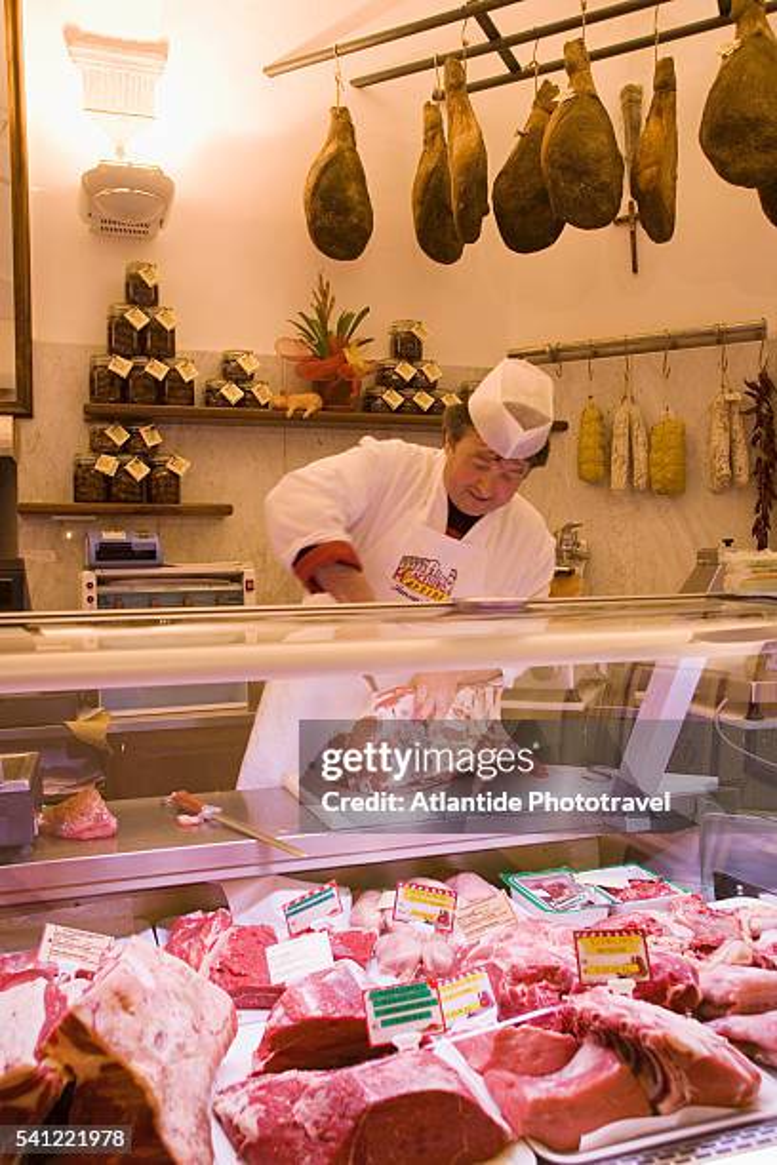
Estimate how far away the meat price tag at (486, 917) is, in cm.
150.9
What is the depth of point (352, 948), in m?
1.439
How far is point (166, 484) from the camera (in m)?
4.773
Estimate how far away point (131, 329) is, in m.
4.730
